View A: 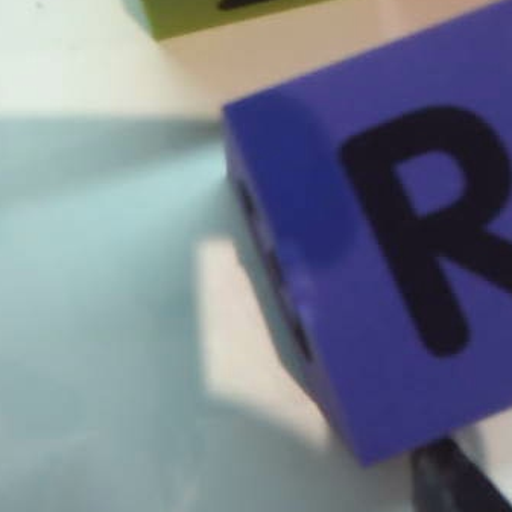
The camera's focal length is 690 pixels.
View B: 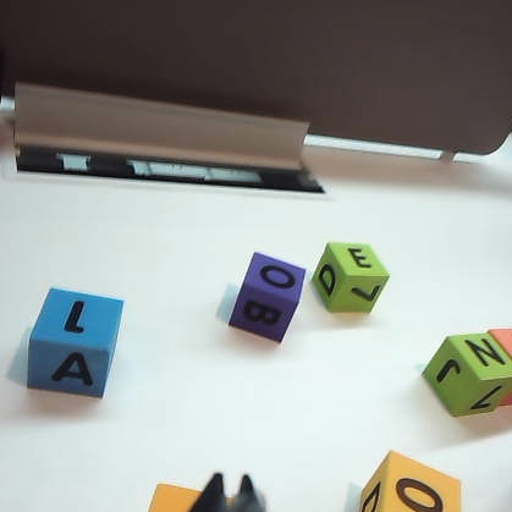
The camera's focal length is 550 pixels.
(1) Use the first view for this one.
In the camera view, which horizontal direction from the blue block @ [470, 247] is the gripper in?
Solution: Left.
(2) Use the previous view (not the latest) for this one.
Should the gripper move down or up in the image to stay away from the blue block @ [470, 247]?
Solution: Down.
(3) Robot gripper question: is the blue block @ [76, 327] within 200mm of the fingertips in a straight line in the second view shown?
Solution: No.
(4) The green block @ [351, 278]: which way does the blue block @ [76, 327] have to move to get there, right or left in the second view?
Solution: Right.
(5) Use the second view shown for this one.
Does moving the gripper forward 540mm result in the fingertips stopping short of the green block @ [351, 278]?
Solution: No.
